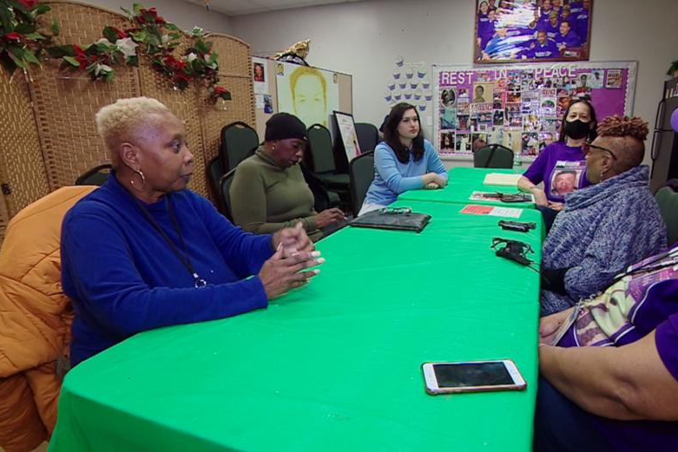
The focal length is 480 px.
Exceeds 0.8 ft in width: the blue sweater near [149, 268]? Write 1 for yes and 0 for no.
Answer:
1
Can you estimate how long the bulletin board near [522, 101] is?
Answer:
My estimate is 6.0 ft.
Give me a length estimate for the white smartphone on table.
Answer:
Roughly 0.5 ft at its longest.
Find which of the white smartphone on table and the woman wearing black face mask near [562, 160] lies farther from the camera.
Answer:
The farther one is the woman wearing black face mask.
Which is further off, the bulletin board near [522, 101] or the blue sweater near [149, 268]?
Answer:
That's the bulletin board.
